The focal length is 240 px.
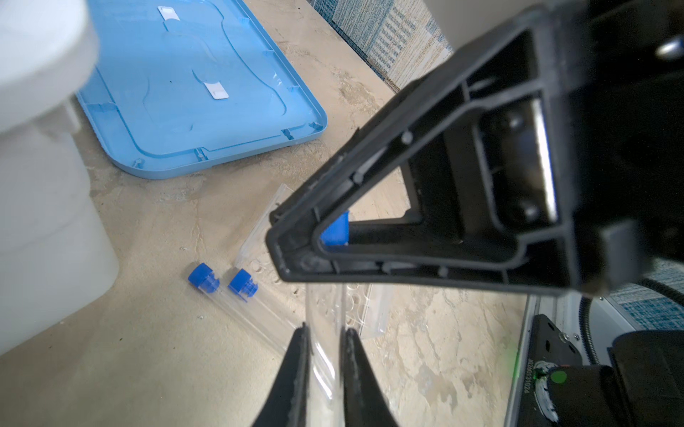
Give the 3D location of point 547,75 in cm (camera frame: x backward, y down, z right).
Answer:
(-5.3, -2.7, 4.9)

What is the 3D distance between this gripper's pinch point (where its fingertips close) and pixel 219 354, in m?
0.122

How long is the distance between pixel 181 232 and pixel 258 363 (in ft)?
0.384

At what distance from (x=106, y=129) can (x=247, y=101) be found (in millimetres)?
144

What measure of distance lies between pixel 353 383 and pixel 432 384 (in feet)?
0.715

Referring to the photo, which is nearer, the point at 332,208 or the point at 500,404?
the point at 332,208

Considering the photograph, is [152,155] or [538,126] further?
[152,155]

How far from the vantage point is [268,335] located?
0.193 metres

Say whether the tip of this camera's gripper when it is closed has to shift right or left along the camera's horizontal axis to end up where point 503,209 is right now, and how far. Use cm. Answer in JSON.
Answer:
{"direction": "right", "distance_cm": 5.1}

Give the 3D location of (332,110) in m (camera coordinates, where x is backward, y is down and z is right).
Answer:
(-0.382, -0.143, 0.007)

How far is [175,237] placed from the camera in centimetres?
19.9

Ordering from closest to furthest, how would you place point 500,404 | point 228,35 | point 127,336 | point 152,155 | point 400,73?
point 127,336 < point 152,155 < point 500,404 < point 228,35 < point 400,73

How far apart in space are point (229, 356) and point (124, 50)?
31.4 cm

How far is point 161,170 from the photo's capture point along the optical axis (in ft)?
0.684

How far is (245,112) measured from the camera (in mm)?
292

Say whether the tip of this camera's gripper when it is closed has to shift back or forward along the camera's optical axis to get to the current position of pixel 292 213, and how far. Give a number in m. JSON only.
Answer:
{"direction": "back", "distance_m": 0.027}

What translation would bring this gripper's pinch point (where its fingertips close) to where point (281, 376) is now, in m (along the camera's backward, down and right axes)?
(0.028, -0.007, -0.012)

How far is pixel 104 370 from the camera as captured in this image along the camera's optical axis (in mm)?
147

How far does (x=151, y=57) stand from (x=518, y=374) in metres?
0.540

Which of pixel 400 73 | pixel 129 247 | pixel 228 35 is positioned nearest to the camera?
pixel 129 247

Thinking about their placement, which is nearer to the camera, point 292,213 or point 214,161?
point 292,213

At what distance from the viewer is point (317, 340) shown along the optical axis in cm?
9.2

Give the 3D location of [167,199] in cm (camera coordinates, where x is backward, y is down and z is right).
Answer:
(-21.1, -0.5, -14.1)

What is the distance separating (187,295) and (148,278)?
30 mm

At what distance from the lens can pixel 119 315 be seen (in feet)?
0.531

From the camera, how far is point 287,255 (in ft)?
0.229

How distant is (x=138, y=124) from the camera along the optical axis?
22.7cm
